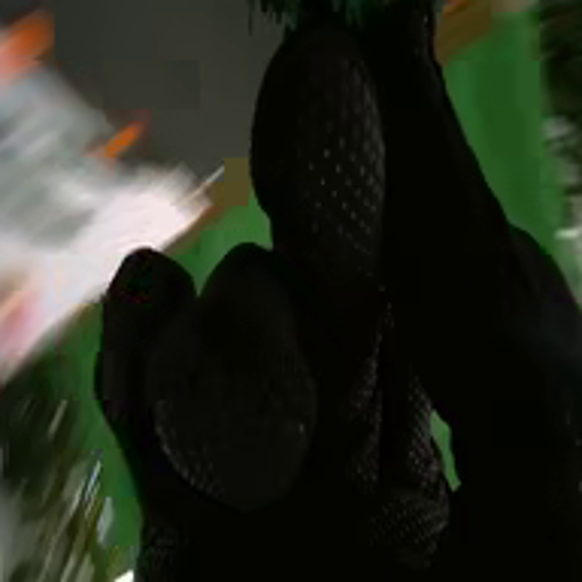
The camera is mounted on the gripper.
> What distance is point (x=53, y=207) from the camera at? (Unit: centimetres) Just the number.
25.5
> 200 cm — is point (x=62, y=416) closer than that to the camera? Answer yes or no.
No
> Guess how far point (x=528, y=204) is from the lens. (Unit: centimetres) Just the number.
125.3
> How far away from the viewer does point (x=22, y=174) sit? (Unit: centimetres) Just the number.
21.4
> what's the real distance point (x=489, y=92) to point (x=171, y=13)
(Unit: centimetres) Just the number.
141.3
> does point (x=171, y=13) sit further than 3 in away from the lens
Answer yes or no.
Yes
